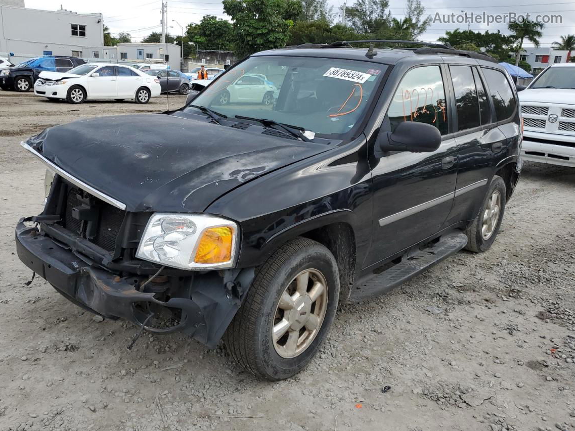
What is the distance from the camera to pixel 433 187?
395 cm

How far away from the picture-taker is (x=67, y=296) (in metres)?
2.85

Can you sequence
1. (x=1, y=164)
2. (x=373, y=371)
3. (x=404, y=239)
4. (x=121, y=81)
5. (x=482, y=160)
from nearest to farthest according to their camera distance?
1. (x=373, y=371)
2. (x=404, y=239)
3. (x=482, y=160)
4. (x=1, y=164)
5. (x=121, y=81)

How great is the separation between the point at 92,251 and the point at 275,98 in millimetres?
1741

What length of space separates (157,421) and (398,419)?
50.0 inches

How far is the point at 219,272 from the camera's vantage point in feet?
8.51

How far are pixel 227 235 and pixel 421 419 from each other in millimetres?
1461

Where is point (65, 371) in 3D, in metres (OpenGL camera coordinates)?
(-1.27, -0.89, -2.99)

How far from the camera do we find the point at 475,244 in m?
5.32

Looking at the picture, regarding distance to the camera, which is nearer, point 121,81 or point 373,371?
point 373,371

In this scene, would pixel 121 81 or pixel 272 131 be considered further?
pixel 121 81

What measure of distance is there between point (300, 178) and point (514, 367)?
192cm

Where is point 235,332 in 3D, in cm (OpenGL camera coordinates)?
(-27, -61, -275)

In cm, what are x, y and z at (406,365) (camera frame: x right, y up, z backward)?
(76, -95, -337)

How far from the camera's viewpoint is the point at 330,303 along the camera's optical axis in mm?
3229

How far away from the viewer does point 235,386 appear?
3009mm

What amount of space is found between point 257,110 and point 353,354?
1.80 metres

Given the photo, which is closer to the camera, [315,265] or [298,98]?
[315,265]

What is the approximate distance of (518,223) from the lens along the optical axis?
6.71 metres

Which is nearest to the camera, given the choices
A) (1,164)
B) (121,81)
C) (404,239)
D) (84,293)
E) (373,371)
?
(84,293)

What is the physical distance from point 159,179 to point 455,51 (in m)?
3.16

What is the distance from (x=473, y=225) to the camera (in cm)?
518

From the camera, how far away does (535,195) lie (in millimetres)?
8283
